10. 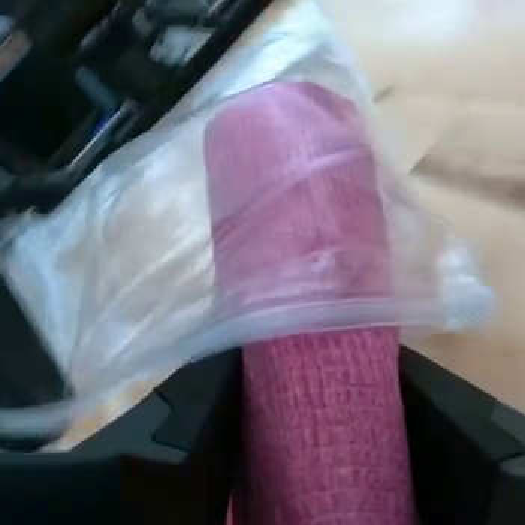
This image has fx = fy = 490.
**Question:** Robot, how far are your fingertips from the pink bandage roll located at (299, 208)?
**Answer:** 4 centimetres

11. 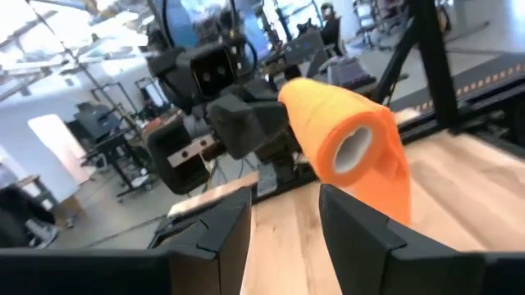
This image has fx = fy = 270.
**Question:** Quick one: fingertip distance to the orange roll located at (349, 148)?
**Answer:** 5 centimetres

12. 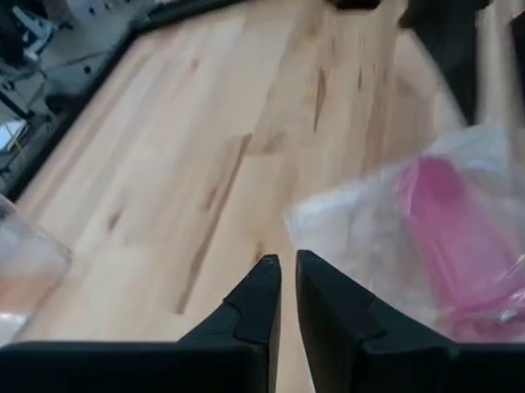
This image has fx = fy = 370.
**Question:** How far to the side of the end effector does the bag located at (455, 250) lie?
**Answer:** right: 12 centimetres

